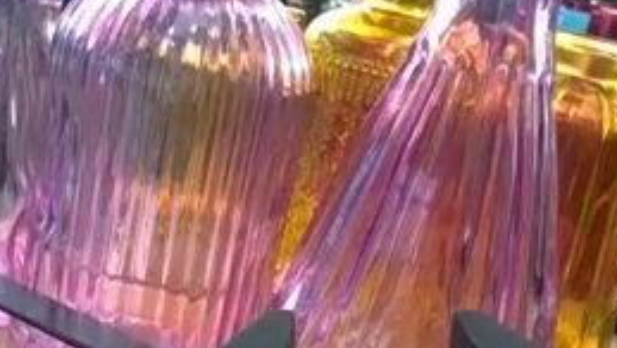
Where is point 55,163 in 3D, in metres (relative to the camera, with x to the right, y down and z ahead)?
(-0.059, -0.002, 0.180)

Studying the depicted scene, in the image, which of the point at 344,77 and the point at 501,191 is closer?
the point at 501,191

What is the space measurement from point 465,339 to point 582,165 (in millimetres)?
154

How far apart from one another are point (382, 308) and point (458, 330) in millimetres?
63

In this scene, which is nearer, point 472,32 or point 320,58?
point 472,32

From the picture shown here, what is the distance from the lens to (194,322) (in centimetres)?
16.9

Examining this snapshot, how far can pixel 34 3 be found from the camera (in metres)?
0.20

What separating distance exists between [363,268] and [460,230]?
2.2 centimetres

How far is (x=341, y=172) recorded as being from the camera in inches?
6.75

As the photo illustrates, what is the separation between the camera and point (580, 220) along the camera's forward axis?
9.29 inches

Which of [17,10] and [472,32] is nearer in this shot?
[472,32]

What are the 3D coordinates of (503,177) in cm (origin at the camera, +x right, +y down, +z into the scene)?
(4.0, 0.1, 15.7)

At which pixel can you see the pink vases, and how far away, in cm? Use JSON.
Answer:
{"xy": [163, 134], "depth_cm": 16.2}

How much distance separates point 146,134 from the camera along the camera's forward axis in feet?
0.53

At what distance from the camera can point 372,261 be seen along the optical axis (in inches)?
6.44

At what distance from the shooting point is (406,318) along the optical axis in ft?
0.53

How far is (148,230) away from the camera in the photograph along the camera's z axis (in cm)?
16.6

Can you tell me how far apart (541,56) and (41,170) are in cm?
11.7
